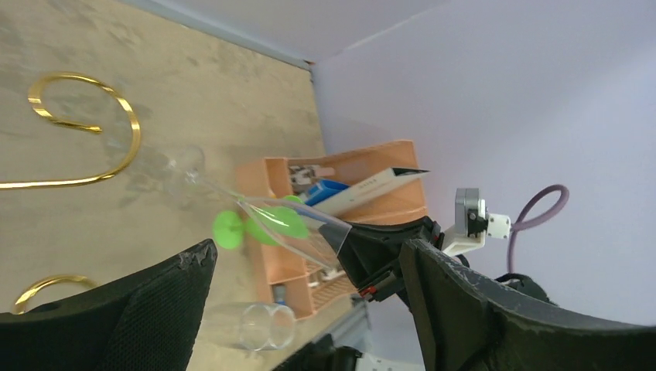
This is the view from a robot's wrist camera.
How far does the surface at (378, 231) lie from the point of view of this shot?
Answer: 368 mm
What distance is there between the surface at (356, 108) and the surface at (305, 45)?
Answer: 222 mm
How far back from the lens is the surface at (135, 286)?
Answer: 91 mm
